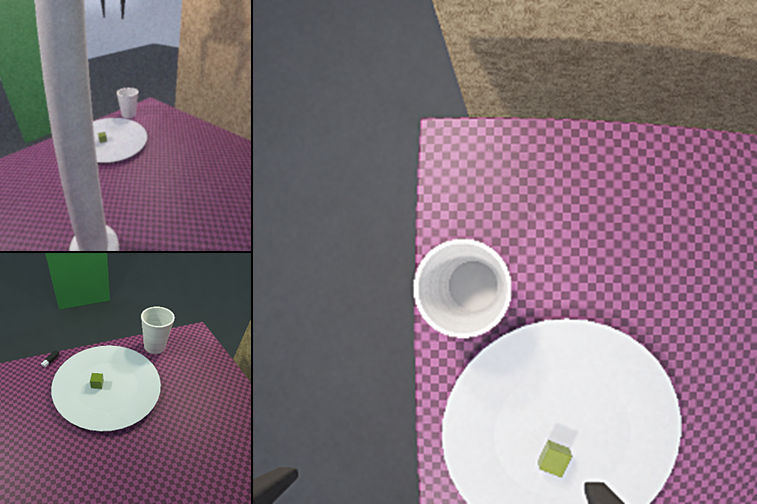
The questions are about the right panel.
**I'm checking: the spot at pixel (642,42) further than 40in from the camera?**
nope

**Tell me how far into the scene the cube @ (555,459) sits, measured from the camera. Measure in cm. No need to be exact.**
44

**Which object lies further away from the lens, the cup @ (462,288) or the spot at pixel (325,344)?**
spot at pixel (325,344)

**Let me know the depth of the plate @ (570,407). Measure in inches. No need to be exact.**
18

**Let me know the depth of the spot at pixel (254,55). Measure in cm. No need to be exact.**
149

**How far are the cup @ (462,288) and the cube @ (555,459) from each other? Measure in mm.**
192

